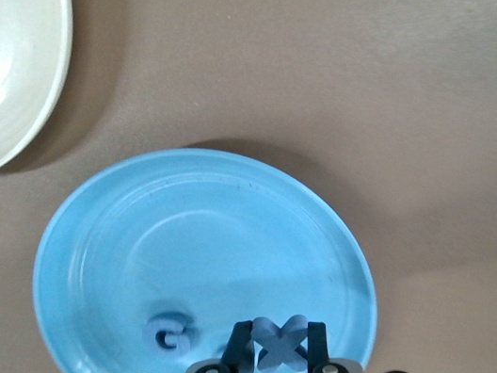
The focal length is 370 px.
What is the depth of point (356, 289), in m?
0.21
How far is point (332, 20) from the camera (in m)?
0.19
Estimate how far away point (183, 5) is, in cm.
18.6
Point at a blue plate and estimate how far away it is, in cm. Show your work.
Position in the image: (208, 236)
Edge pixels: (33, 285), (358, 246)
Size in the image = √((358 − 33)² + (285 − 246)²) = 327 px
Actual size ≈ 18.5 cm
Depth = focal length × actual size / size in the image = 370 × 18.5 / 327 = 20.9 cm
